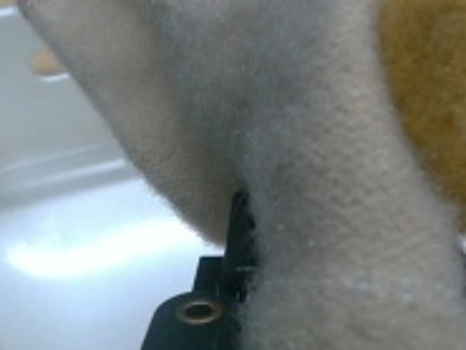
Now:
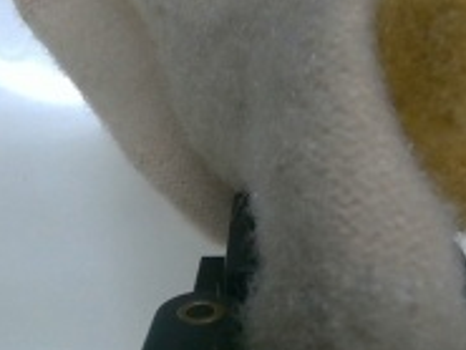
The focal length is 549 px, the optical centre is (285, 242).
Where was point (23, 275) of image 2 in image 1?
out of view
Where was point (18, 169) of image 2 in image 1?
[31, 335]
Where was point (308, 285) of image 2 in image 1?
moved
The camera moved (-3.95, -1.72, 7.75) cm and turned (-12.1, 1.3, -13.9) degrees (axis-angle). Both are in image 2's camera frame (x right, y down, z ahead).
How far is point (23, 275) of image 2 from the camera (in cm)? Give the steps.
Match in image 1: out of view, so can't triangulate
Estimated depth ≈ 17.8 cm
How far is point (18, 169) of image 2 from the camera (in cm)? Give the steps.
Match in image 1: (31, 335)
Lens distortion: small
With the camera's turn undone = (31, 335) rotated by (12.1, -1.3, 13.9) degrees = (15, 154)
Disparity in y = 154 - 169 = -15 px
Pixels from centre = 154 - 242 = -88 px
Depth = (focal length · move down - pixels from centre · move ahead) / disparity = (549 · (-1.72) - (-88) · 7.75) / (-15) = (-944.28 - (-682)) / (-15) = -262.28 / (-15) = 17.5 cm
